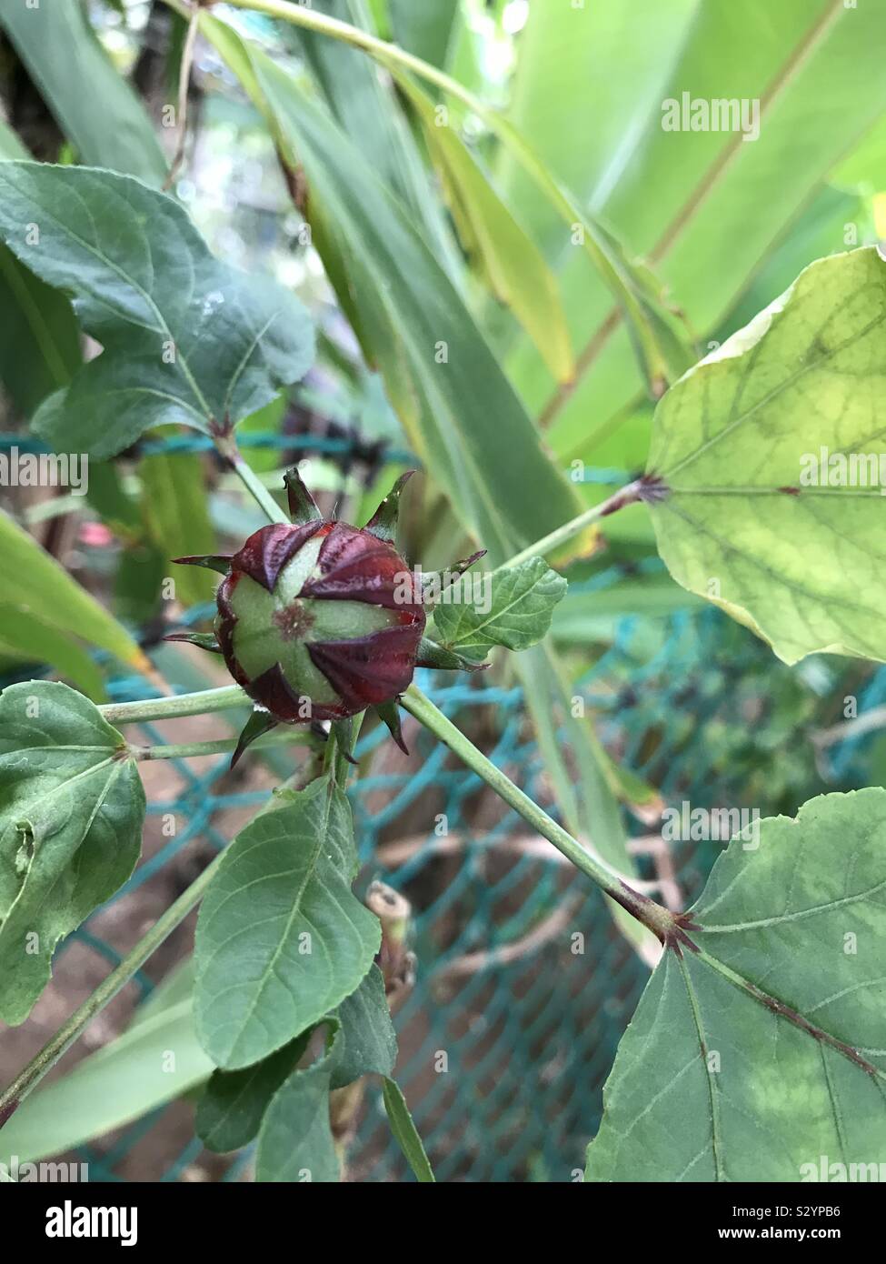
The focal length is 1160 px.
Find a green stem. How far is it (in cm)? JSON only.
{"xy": [539, 817], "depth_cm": 17.7}
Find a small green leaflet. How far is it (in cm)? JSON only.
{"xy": [281, 929], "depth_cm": 16.6}
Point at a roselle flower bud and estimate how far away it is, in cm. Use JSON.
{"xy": [321, 617], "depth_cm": 15.8}
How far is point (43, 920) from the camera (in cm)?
17.8
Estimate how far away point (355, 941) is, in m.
0.17
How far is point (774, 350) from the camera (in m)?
0.19
